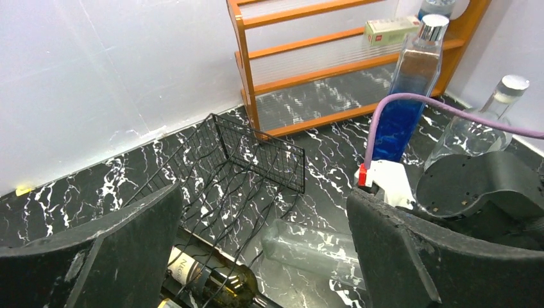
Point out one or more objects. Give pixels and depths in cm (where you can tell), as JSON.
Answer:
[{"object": "black wire wine rack", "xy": [257, 151]}, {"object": "dark labelled bottle", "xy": [211, 280], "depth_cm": 40.6}]

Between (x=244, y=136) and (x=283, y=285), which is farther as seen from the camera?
(x=244, y=136)

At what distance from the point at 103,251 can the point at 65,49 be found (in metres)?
0.598

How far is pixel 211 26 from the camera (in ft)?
2.012

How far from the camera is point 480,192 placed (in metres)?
0.196

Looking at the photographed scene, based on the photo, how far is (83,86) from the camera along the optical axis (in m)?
0.574

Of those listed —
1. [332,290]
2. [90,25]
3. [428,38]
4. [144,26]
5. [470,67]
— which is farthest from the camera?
[470,67]

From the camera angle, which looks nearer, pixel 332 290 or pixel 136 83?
pixel 332 290

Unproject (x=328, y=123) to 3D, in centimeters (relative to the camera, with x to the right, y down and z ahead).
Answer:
(15.0, -8.1, 68.2)

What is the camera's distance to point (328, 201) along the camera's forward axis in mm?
558

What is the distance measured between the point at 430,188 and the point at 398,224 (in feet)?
0.565

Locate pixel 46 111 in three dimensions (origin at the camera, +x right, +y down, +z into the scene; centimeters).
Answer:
(-46.0, -9.3, 57.2)

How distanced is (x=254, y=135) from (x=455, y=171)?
0.505m

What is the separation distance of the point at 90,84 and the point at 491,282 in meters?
0.692

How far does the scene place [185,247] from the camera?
0.442m

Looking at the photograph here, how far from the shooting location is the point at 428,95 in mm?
428

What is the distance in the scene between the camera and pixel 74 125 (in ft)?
2.022

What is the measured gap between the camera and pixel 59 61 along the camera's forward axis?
526 millimetres
